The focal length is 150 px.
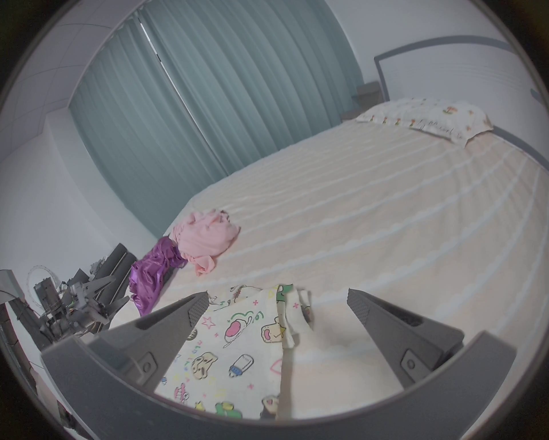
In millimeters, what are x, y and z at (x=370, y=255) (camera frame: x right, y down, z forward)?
(155, 56, 209)

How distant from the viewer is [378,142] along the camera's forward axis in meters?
0.48

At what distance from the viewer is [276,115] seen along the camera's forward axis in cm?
119.2

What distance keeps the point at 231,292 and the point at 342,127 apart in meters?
1.13

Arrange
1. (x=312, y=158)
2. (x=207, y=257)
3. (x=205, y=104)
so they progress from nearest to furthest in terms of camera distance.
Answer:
(x=207, y=257) < (x=312, y=158) < (x=205, y=104)

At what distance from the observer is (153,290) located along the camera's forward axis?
0.36m

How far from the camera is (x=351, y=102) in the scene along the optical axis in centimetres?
116.0

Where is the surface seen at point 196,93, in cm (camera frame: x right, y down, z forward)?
(-72.4, -117.1, 100.3)

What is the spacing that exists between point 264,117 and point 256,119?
0.267 feet

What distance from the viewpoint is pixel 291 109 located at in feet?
3.82

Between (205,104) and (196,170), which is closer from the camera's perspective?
(205,104)

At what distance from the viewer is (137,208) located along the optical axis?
163.2 cm

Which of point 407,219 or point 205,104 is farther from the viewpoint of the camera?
point 205,104

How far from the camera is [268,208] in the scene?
472mm

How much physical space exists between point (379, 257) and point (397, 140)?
533mm

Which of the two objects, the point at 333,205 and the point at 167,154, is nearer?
the point at 333,205

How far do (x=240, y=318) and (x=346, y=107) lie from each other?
1831 millimetres

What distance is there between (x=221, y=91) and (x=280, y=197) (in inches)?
51.21

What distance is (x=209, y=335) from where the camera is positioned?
0.632 ft

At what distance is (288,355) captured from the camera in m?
0.15

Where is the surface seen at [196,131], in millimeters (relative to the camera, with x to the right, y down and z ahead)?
(-761, -865, 1215)

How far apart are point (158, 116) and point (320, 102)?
162.2cm

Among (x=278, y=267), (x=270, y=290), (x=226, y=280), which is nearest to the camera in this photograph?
(x=270, y=290)
